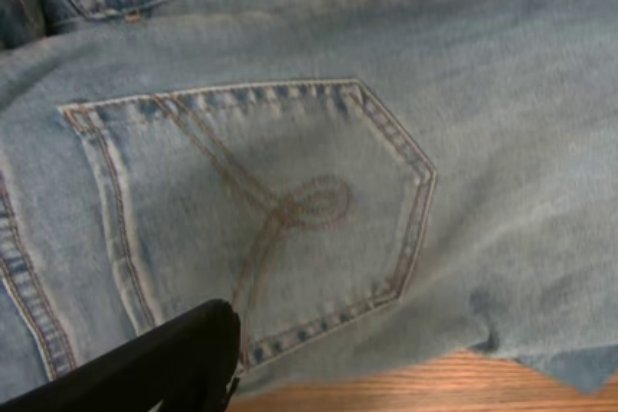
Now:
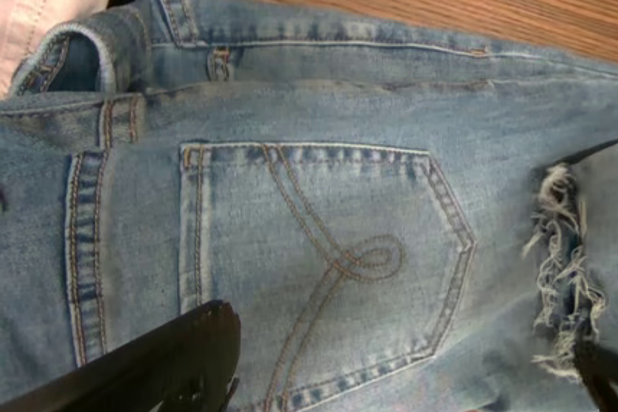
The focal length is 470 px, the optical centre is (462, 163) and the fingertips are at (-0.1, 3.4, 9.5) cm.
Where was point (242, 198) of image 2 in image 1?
[157, 156]
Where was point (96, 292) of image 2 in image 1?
[27, 265]
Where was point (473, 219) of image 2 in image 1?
[429, 147]
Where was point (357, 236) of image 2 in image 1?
[293, 182]
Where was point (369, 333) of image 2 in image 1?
[320, 281]
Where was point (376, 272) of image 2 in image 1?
[321, 217]
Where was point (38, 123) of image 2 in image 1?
out of view
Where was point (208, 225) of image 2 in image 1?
[127, 188]
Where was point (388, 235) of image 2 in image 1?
[328, 176]
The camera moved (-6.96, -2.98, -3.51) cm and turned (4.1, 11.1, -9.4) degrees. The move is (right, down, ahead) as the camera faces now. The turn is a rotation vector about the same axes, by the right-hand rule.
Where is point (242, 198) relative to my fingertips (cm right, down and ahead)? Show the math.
Same point in image 1: (157, 156)
Lens distortion: small
Without the rotation = (157, 156) rotated by (-4.1, -11.1, 9.4) degrees = (12, 125)
Disparity in x = 12 - 242 = -230 px
Pixels from centre = 12 - 462 = -450 px
Depth = (focal length * move right - pixels from centre * move ahead) / disparity = (470 * (-6.96) - (-450) * (-3.51)) / (-230) = (-3271.2 - 1579.5) / (-230) = -4850.7 / (-230) = 21.1 cm
Right of the camera = (x - centre x) * depth / focal length = (242 - 462) * 21.1 / 470 = -9.9 cm
Down from the camera = (y - centre y) * depth / focal length = (198 - 163) * 21.1 / 470 = 1.6 cm
Offset = (right, down, depth) - fingertips = (-9.9, 1.6, 21.1) - (-0.1, 3.4, 9.5) = (-9.8, -1.8, 11.6) cm
Is that point where the fingertips would close? no
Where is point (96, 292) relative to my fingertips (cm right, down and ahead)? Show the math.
Same point in image 1: (27, 265)
Lens distortion: small
Without the rotation = (27, 265) rotated by (-4.1, -11.1, 9.4) degrees = (-210, 230)
Disparity in x = -210 - 96 = -306 px
Pixels from centre = -210 - 462 = -672 px
Depth = (focal length * move right - pixels from centre * move ahead) / disparity = (470 * (-6.96) - (-672) * (-3.51)) / (-306) = (-3271.2 - 2358.72) / (-306) = -5629.92 / (-306) = 18.4 cm
Right of the camera ≈ -14.5 cm
Down from the camera ≈ 5.2 cm
Offset = (right, down, depth) - fingertips = (-14.5, 5.2, 18.4) - (-0.1, 3.4, 9.5) = (-14.4, 1.8, 8.9) cm
Is that point where the fingertips would close? no
